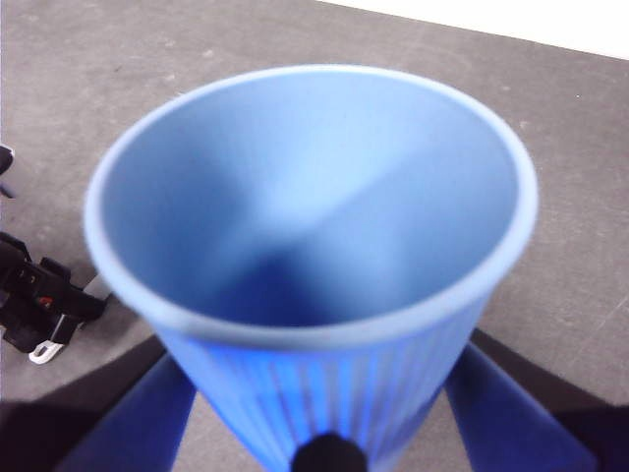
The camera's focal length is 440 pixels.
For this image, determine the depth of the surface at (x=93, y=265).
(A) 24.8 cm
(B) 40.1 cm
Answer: (B)
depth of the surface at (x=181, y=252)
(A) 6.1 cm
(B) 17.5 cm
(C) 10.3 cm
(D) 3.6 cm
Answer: (C)
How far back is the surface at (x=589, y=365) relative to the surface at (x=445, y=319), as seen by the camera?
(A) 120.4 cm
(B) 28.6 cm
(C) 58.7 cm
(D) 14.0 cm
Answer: (B)
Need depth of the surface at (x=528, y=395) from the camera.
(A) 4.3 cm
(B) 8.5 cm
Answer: (B)
